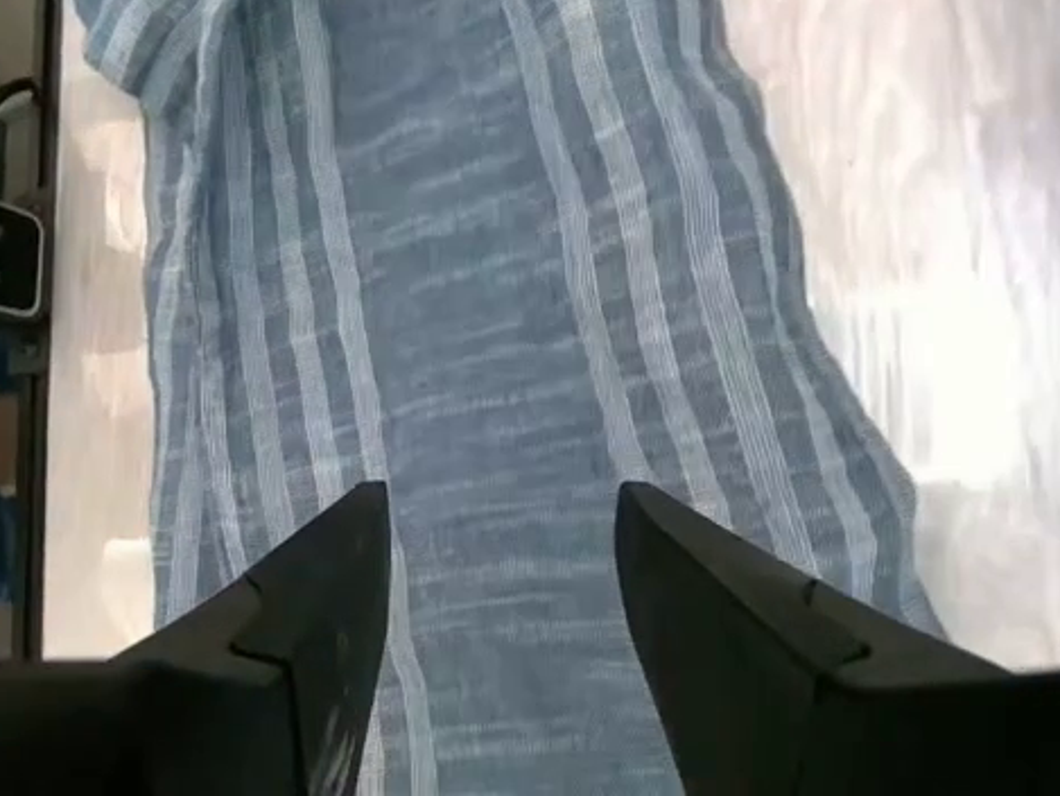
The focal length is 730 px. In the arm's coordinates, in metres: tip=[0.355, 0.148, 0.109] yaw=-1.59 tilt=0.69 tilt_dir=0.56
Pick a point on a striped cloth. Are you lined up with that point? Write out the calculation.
Striped cloth: at (480, 308)
Going straight down, the gripper lands at: (627, 528)
Offset right in the image ≈ -0.040 m
Offset up in the image ≈ 0.068 m
Image right, in the arm's axes = (cos(yaw), sin(yaw)) = (cos(-1.59), sin(-1.59)) = (-0.019, -1.000)
Image up, in the arm's axes = (-sin(yaw), cos(yaw)) = (1.000, -0.019)
Move = offset right × image right + offset up × image up = -0.040 × (-0.019, -1.000) + 0.068 × (1.000, -0.019) = (0.069, 0.039) m
New position = tip + move = (0.355, 0.148) + (0.069, 0.039) = (0.424, 0.187) m
Length of the move = √(0.069² + 0.039²) = 0.079 m
Lined up (within 0.02 m)? 0.079 ≥ 0.02, so no
